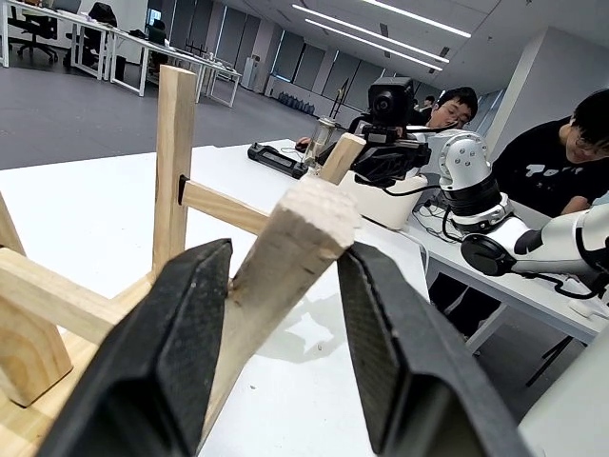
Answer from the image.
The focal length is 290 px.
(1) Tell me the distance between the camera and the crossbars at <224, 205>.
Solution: Approximately 213 millimetres.
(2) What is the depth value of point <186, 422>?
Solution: 65 millimetres or so.
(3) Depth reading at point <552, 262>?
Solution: Depth: 371 millimetres.
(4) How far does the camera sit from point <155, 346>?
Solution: Point <155, 346> sits about 58 millimetres away.
